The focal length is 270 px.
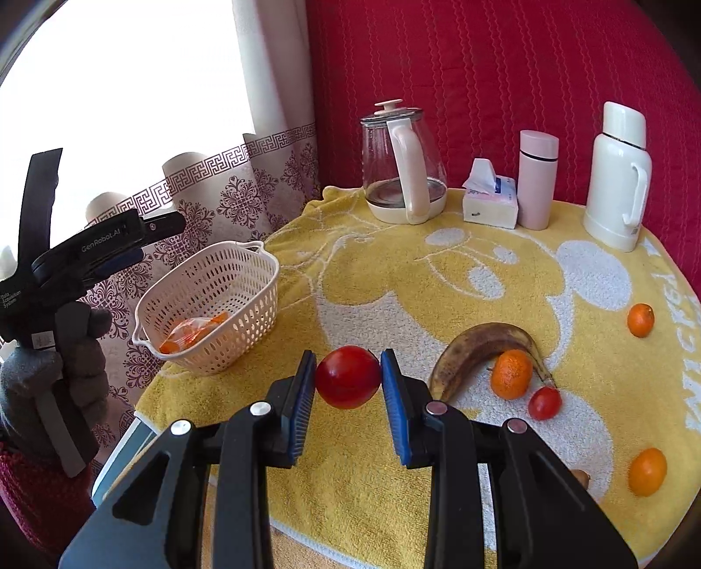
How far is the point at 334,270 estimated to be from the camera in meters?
0.35

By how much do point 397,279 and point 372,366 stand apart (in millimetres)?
222

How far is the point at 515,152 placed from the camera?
59.6 centimetres

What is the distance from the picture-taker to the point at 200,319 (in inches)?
9.04

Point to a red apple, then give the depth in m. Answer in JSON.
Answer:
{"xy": [348, 377], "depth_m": 0.108}

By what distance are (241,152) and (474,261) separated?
0.59 meters

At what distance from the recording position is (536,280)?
272 mm

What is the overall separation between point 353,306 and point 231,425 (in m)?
0.24

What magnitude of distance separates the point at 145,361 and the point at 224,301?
0.28 metres

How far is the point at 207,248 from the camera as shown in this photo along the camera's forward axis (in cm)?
33.5

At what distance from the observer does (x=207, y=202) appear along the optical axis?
0.61 meters

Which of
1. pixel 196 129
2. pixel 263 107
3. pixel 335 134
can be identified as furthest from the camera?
pixel 335 134

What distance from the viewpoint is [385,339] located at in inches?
10.28

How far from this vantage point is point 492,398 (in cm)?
18.8

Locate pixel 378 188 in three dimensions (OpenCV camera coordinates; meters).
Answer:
(0.052, -0.171, 0.439)

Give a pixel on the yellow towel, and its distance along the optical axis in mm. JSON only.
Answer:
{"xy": [394, 280], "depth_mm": 325}

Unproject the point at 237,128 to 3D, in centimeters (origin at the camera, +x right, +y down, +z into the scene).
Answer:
(-29.1, -42.2, 57.5)

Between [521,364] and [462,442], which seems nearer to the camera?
[462,442]

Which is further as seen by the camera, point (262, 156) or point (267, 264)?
point (262, 156)
